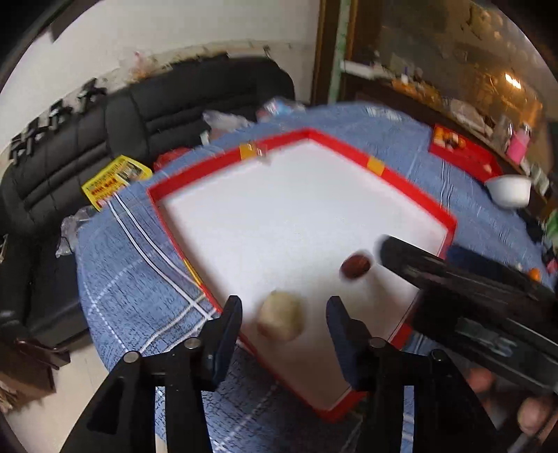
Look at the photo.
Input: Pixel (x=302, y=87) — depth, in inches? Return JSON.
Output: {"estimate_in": 47.2}
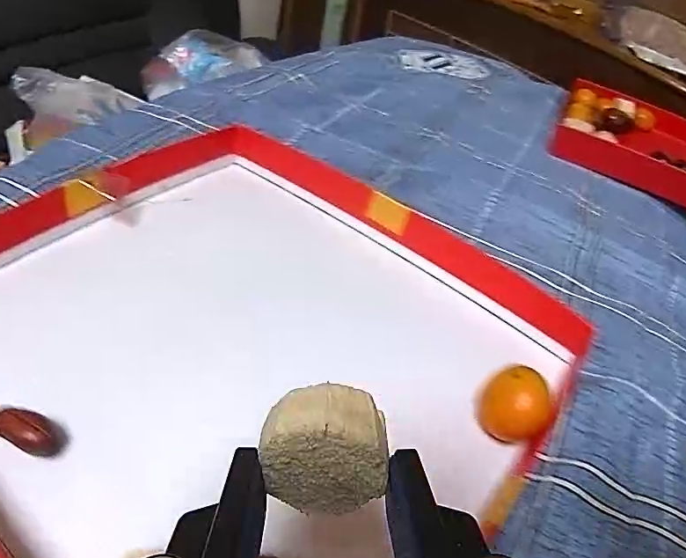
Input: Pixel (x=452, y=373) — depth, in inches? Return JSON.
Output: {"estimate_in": 9.9}
